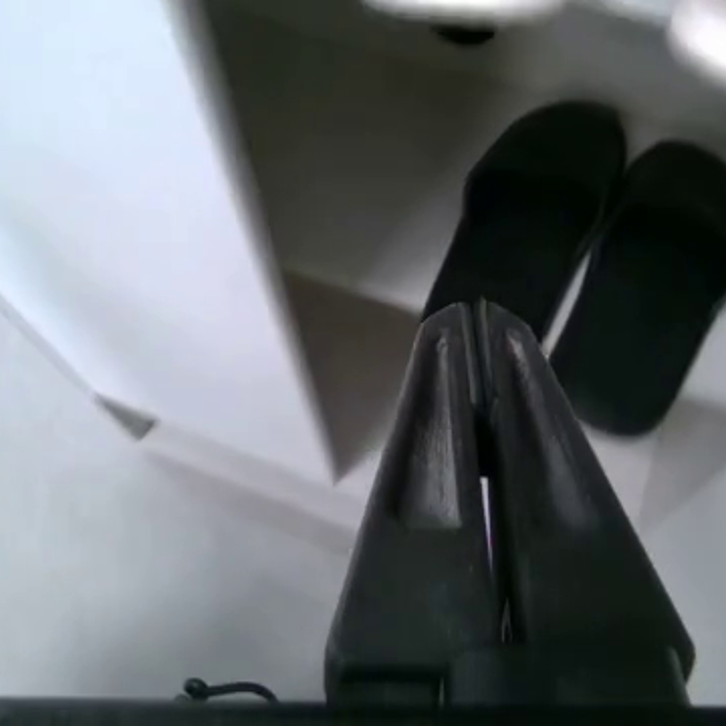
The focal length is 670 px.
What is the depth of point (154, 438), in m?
0.81
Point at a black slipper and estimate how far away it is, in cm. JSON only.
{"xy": [668, 253], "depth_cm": 44.5}
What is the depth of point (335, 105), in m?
0.53
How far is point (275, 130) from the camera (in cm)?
52.5
